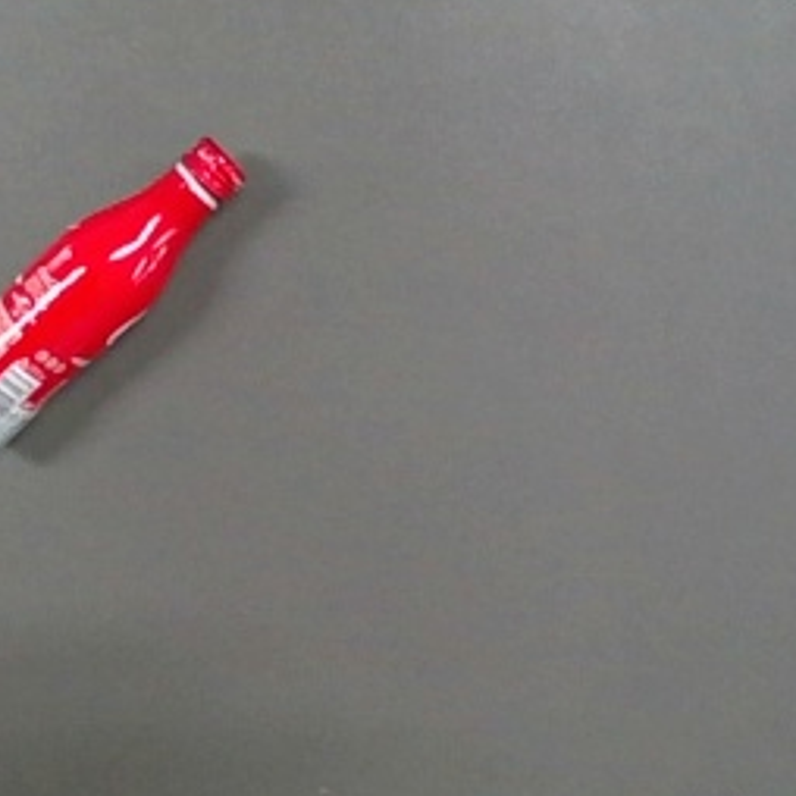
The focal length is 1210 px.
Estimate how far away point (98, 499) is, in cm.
60.9
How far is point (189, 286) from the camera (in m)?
0.597
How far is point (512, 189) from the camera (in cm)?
59.2
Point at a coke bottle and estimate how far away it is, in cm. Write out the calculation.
Position in the image: (73, 299)
Opposite edges: (42, 256), (121, 337)
Apparent size = √((121 - 42)² + (337 - 256)²) = 113 px
Actual size ≈ 5.0 cm
Distance = focal length × actual size / apparent size = 1210 × 5.0 / 113 = 53.5 cm
